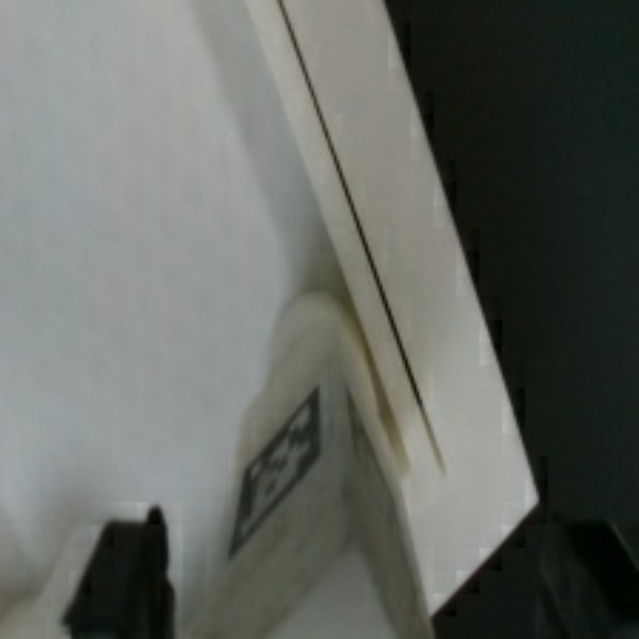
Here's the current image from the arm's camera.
Question: Work out how far the surface at [206, 440] is from the surface at [84, 218]. (Unit: centimeters) Digits only.
Answer: 5.3

Question: Give the depth of the surface at [532, 49] relative to the camera. (Unit: centimeters) Digits only.
Answer: 13.7

Question: At what distance from the camera does the surface at [164, 349] appear, in centimeters? Digits only.
Answer: 14.3

Question: Compute the depth of the surface at [121, 315] in camera coordinates. (Unit: centimeters) Digits only.
Answer: 14.1

Question: What distance is there between the surface at [532, 49] and the surface at [164, 349], in centimeters? Digits only.
Answer: 12.5

